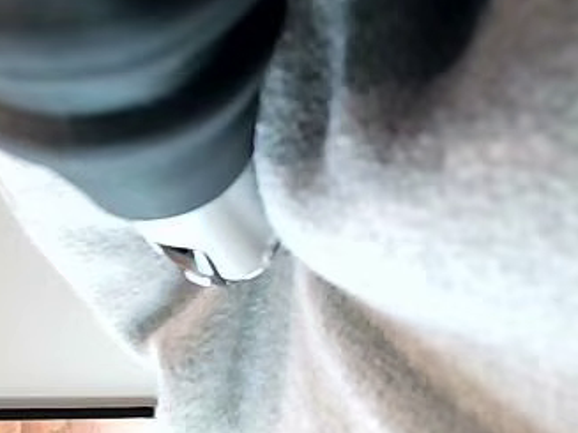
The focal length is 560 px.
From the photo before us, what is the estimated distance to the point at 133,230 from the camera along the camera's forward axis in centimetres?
10.0

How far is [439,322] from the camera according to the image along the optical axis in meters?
0.093

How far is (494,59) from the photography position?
74 millimetres

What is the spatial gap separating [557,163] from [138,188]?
2.56 inches

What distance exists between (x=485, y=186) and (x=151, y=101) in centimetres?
4.8

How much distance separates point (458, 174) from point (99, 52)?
0.052 m

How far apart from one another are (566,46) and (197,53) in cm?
4.6

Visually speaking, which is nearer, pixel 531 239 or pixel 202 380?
pixel 531 239

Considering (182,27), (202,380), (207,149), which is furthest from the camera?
(202,380)

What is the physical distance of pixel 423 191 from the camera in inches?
3.37

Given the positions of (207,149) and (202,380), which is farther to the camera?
(202,380)

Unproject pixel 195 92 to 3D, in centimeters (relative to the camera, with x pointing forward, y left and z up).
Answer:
(7.4, 1.3, 1.7)

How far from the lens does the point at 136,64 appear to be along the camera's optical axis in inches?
2.74

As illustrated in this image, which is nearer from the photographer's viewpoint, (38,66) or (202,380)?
(38,66)

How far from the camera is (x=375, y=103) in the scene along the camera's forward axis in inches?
3.27

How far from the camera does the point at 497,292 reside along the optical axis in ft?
0.283

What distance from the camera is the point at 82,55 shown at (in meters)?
0.072

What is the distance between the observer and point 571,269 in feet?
0.262

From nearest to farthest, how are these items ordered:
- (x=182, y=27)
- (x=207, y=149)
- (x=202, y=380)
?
1. (x=182, y=27)
2. (x=207, y=149)
3. (x=202, y=380)

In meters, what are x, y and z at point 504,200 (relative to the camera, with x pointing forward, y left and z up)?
(0.080, -0.031, 0.002)

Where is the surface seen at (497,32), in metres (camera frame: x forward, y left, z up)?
(0.073, -0.028, 0.025)

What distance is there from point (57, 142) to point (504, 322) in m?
0.074

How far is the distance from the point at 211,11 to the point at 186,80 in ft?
0.036
